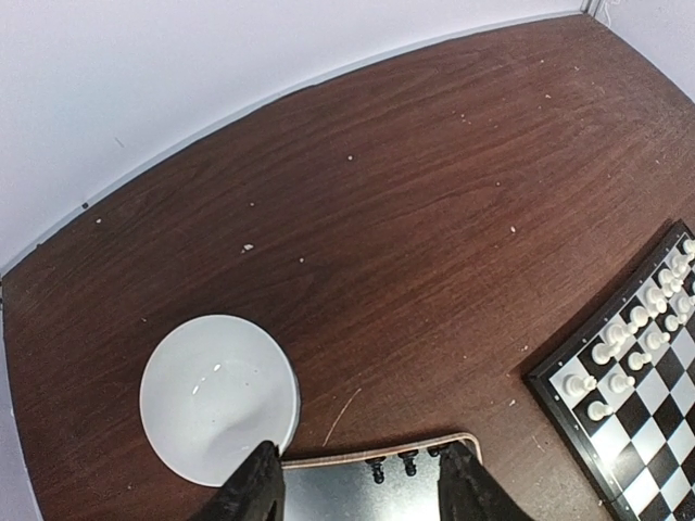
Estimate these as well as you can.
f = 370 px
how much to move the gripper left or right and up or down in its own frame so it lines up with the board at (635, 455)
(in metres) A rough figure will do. Move the gripper 0.23 m right and 0.15 m down.
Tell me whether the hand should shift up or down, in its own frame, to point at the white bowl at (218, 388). It's down.
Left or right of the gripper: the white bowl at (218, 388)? For the white bowl at (218, 388), it's left.
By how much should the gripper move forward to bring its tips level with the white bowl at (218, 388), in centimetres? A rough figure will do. Still 15 cm.
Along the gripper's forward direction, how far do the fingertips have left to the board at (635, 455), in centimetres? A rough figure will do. Around 8 cm to go.
